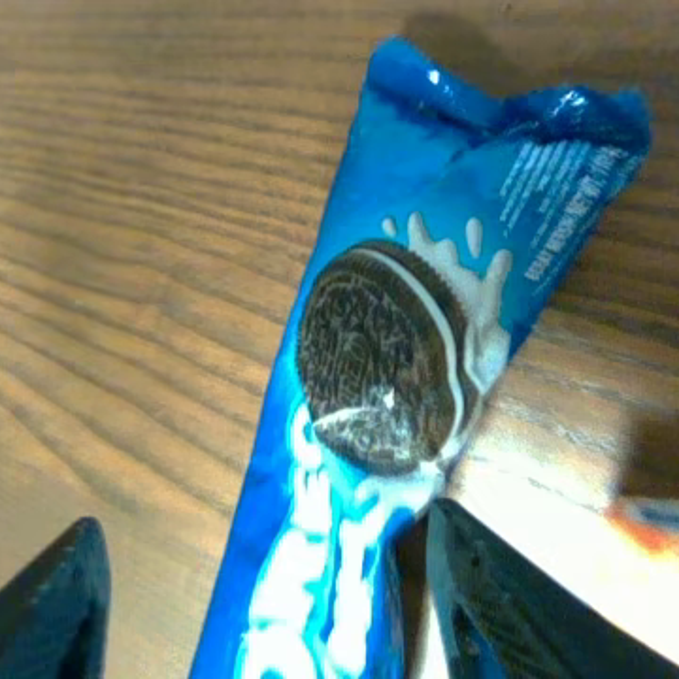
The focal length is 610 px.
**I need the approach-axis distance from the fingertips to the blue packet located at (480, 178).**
Roughly 1.8 in ahead of the tips.

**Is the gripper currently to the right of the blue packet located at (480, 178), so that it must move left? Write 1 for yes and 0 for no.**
0

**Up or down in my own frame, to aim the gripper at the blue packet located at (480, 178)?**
Move the gripper up.

